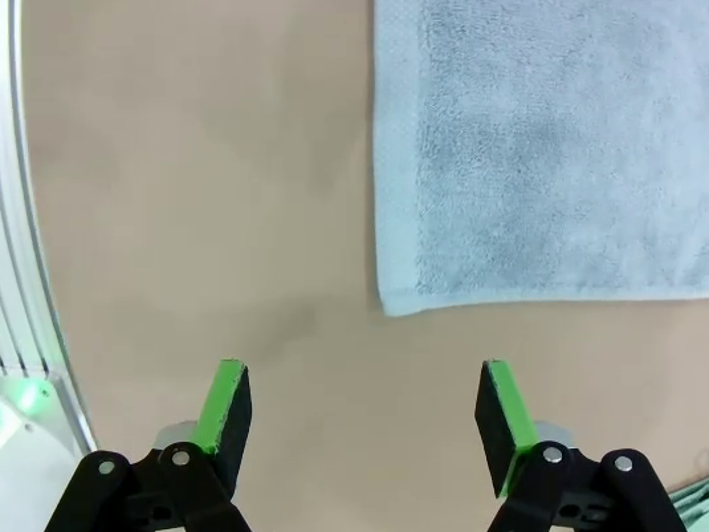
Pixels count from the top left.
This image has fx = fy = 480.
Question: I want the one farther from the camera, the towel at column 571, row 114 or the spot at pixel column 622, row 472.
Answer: The towel at column 571, row 114 is further away.

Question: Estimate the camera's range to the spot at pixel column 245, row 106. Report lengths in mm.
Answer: Maybe 182 mm.

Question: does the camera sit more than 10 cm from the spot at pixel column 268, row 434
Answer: Yes.

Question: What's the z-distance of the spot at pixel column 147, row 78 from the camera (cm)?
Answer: Around 17.3 cm.

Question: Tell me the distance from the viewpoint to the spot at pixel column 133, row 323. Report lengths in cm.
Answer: 21.8 cm, roughly.

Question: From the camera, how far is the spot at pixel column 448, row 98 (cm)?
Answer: 18.5 cm, roughly.

